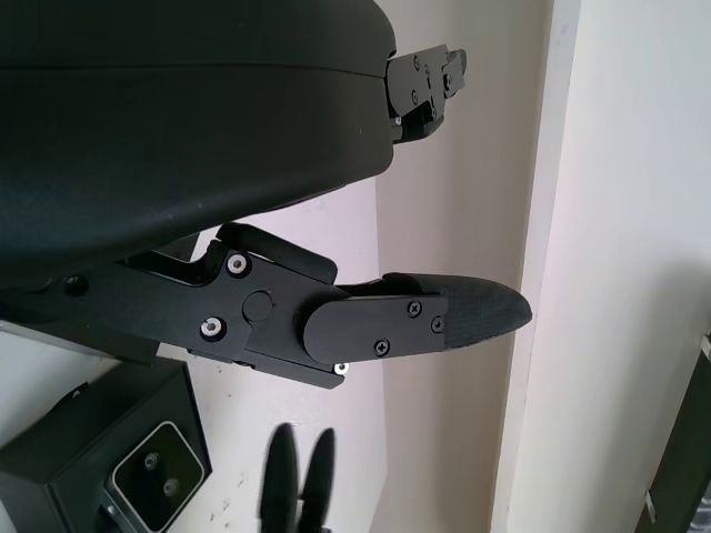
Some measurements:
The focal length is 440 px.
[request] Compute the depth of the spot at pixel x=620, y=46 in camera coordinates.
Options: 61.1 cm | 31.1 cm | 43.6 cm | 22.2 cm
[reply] 43.6 cm
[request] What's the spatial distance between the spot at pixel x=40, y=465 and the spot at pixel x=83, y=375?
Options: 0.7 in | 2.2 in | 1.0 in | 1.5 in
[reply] 2.2 in
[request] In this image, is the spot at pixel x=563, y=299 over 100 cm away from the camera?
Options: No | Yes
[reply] No
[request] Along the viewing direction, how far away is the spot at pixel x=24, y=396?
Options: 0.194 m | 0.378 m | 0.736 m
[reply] 0.194 m
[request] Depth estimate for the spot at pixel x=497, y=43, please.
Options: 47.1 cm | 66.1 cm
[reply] 47.1 cm
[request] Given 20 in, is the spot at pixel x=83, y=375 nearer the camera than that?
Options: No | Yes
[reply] Yes
